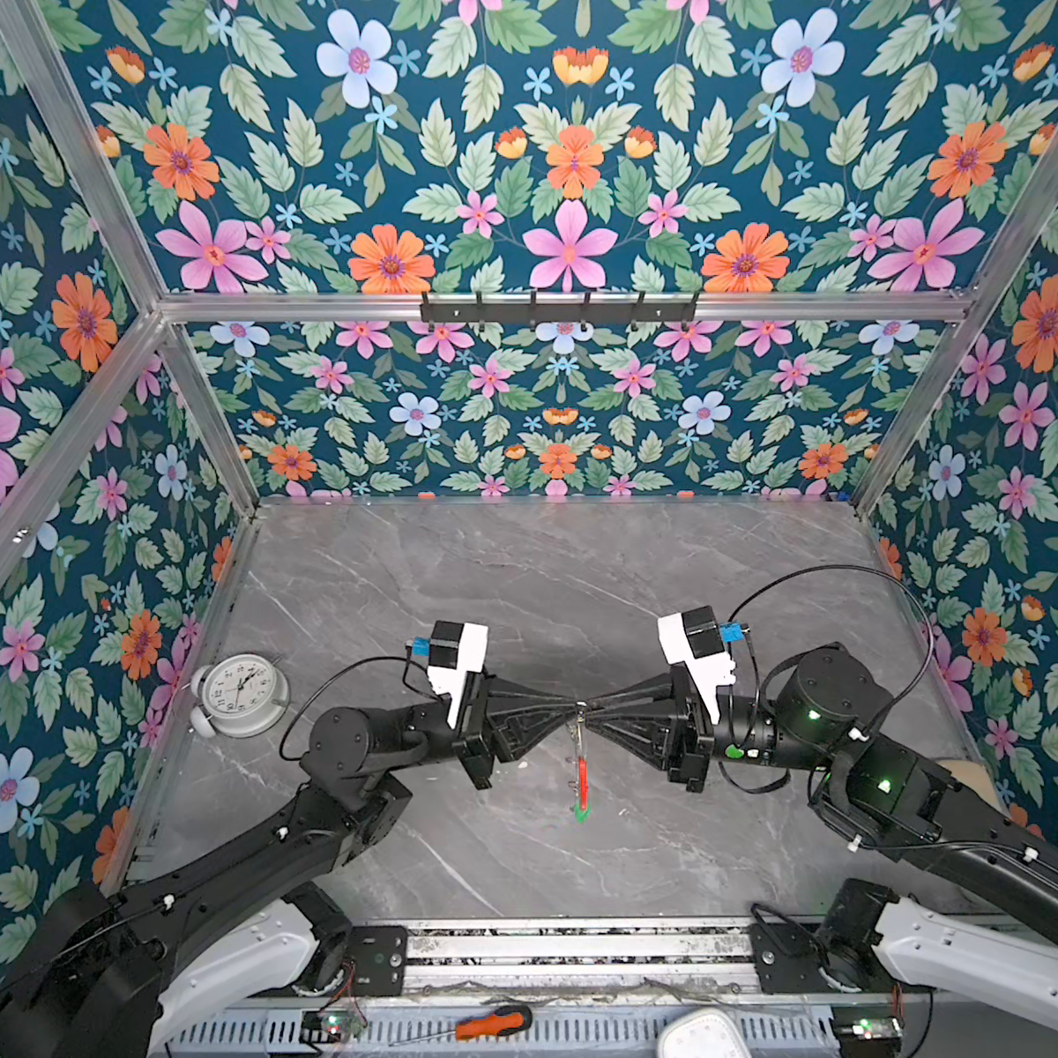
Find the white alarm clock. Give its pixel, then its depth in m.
(234, 696), 0.927 m
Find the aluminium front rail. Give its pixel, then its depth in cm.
(664, 962), 76.3 cm
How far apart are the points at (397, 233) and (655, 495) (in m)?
0.660
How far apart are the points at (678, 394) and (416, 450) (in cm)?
47.5
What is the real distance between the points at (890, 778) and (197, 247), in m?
1.027
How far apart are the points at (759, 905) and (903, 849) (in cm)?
34.5
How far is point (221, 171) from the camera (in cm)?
81.7
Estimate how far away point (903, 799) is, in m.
0.498
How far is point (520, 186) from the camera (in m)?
0.834
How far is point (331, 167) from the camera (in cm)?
81.2
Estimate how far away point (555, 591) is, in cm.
110.6
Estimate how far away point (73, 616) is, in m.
0.817
